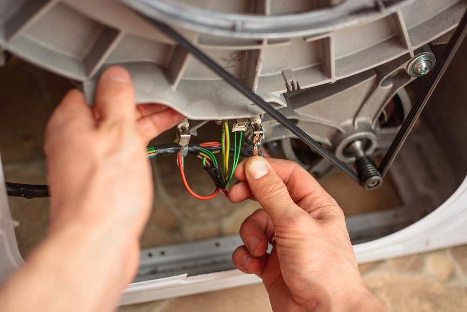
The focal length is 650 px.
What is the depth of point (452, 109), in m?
0.770
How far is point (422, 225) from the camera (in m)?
0.727
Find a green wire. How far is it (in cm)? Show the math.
Pixel: (235, 156)
Edges: (226, 187), (240, 131)
Size in pixels = √((240 - 226)² + (187 - 131)²) = 58 px
Physical size ≈ 5.7 cm
Depth = focal length × physical size / size in pixels = 650 × 5.7 / 58 = 63.9 cm
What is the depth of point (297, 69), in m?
0.602
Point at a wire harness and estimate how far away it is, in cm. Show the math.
Pixel: (176, 149)
Edges: (8, 192), (251, 151)
Size in pixels = √((251 - 8)² + (192 - 151)²) = 246 px
Physical size ≈ 24.2 cm
Depth = focal length × physical size / size in pixels = 650 × 24.2 / 246 = 63.9 cm
